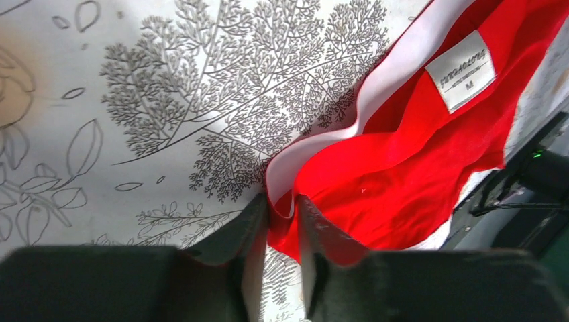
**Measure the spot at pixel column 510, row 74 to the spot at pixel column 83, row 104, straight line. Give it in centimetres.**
about 25 cm

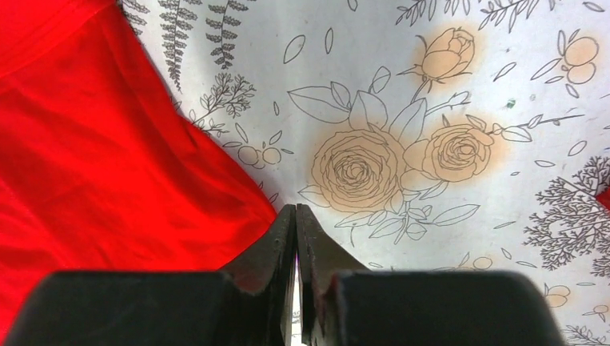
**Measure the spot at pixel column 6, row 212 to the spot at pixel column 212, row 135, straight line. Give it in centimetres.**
about 12 cm

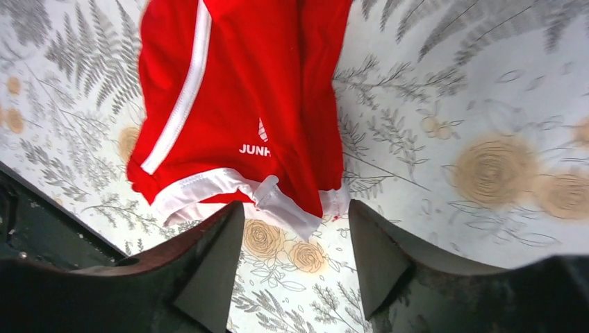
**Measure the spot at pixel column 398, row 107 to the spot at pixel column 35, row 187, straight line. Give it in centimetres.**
about 41 cm

